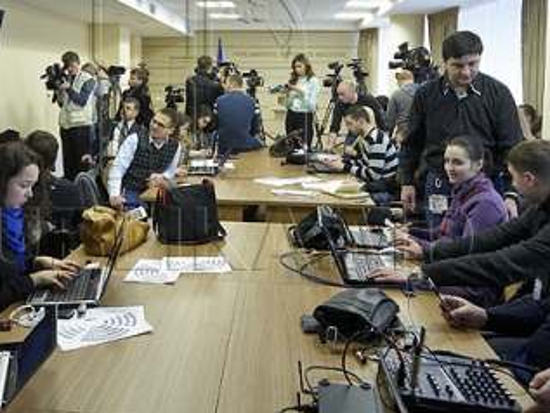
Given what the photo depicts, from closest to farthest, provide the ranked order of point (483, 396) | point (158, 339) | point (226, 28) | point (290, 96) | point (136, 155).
point (483, 396)
point (158, 339)
point (136, 155)
point (290, 96)
point (226, 28)

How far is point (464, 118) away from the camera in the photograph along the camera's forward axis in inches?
145

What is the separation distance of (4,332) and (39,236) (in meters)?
0.87

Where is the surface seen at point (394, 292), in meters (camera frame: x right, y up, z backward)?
(0.38, -0.28, -2.28)

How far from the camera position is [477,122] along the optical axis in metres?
3.68

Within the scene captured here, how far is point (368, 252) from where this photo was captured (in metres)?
2.72

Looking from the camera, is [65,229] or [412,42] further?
[412,42]

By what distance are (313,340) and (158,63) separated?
1278 centimetres

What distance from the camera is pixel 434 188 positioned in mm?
3794

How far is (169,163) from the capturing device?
4508mm

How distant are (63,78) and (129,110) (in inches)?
104

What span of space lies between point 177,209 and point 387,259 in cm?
87

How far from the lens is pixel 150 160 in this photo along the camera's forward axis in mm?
4428

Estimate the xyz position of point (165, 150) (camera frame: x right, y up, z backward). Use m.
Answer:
(-0.73, 0.38, -4.46)

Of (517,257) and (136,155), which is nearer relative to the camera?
(517,257)

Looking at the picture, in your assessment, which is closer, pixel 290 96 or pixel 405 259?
pixel 405 259

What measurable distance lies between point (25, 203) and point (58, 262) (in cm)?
25

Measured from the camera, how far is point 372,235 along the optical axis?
298 cm

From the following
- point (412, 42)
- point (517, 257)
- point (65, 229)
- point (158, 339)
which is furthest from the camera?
point (412, 42)

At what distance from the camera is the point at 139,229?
2.86 m

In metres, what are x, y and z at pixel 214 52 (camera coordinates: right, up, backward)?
(-1.31, 3.28, -14.26)

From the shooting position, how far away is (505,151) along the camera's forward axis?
3745mm

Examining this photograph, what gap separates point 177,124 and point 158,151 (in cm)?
23
